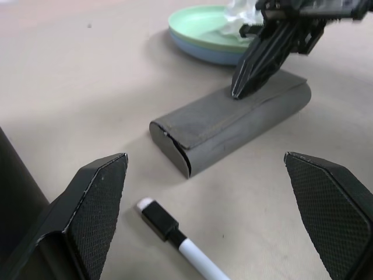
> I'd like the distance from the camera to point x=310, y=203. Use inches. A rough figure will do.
3
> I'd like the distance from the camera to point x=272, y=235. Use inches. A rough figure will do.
6
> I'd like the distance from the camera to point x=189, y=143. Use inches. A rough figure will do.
7
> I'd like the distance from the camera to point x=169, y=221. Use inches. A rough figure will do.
5
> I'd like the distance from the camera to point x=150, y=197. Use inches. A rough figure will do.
6
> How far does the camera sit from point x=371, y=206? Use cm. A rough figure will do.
6
